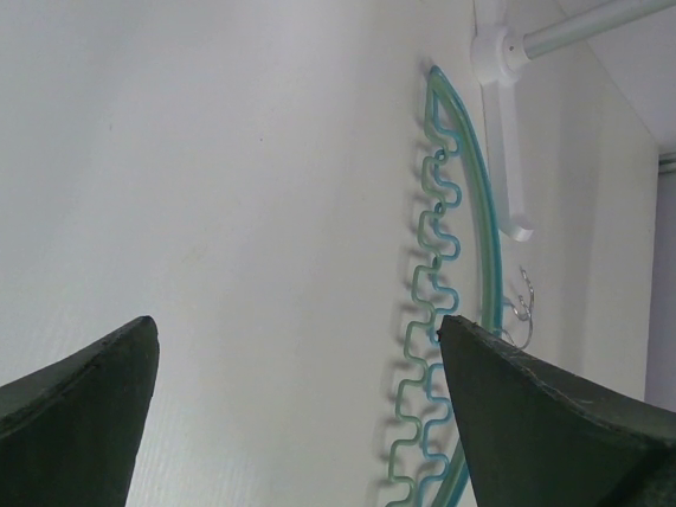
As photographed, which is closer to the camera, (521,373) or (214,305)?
(521,373)

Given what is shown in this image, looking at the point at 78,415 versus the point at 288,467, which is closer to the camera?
the point at 78,415

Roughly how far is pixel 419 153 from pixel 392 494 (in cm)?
28.6

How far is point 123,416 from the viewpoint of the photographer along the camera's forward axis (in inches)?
4.50

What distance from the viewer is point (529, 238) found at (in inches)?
22.99

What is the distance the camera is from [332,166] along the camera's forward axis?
38.1 cm

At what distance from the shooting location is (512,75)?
20.67 inches

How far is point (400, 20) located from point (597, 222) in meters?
0.436

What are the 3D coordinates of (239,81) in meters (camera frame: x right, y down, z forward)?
(-0.064, -0.112, 0.329)

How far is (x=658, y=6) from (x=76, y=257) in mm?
482

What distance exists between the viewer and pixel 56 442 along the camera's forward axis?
84 mm

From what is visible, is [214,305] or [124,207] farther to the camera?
[214,305]

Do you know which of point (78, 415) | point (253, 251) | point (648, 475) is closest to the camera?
point (648, 475)

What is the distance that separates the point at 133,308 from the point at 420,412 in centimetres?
26.8

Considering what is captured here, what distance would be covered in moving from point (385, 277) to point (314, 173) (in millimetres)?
105

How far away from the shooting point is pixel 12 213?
0.766ft

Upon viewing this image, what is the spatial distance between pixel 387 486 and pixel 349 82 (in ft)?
1.050

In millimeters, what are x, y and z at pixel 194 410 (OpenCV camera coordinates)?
(-85, 93, 293)

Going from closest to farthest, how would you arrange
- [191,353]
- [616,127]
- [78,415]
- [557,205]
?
[78,415] < [191,353] < [557,205] < [616,127]

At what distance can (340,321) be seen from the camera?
37.7 cm

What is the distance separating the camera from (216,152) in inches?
12.34

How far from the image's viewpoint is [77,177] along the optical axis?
256 mm

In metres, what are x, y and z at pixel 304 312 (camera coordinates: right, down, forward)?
(-0.024, 0.041, 0.355)
